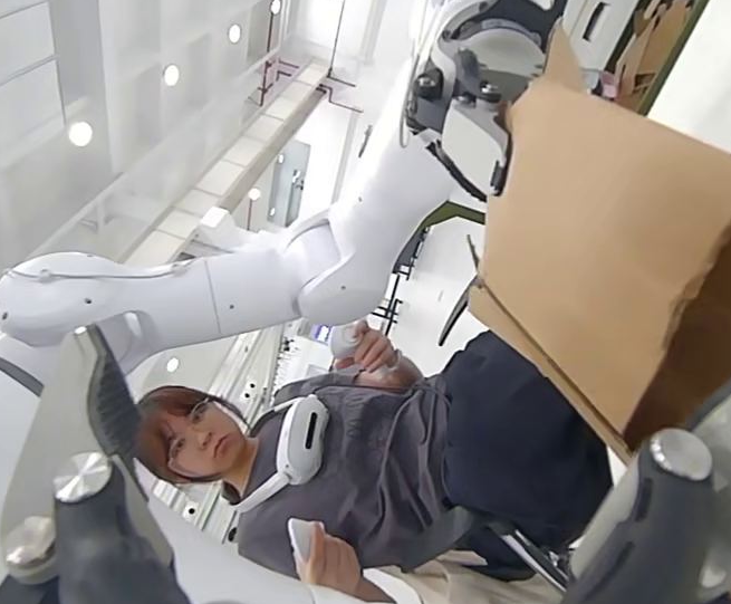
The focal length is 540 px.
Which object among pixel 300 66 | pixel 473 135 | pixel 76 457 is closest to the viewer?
pixel 76 457

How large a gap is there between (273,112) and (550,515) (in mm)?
6507

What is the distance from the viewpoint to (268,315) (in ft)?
1.796

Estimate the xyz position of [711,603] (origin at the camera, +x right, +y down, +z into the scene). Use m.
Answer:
(0.048, 0.042, 0.069)

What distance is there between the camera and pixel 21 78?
164.08 inches

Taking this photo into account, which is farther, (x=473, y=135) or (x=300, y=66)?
(x=300, y=66)

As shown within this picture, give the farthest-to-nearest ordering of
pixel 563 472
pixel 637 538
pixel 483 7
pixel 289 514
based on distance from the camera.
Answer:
pixel 289 514
pixel 563 472
pixel 483 7
pixel 637 538

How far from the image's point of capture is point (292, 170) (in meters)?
6.147

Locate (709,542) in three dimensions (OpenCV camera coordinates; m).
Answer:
(0.046, 0.032, 0.067)

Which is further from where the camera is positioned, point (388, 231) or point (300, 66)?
point (300, 66)

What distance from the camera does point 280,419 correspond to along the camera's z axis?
1.032 meters

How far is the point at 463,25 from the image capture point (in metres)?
0.292

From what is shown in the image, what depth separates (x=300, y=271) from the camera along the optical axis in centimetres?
53.4

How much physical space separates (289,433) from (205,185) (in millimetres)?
5686

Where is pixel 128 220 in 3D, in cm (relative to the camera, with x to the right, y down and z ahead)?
(-242.0, -86.3, 550.4)

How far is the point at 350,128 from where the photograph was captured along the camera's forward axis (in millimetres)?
6014

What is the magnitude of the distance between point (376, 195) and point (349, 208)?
3.9 centimetres

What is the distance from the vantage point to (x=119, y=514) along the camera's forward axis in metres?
0.076

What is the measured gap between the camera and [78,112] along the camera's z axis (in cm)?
476.3

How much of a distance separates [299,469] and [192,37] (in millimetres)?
5685

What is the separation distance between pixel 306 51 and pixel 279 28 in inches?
16.90

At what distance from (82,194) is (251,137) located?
83.23 inches

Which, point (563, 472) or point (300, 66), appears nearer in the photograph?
point (563, 472)
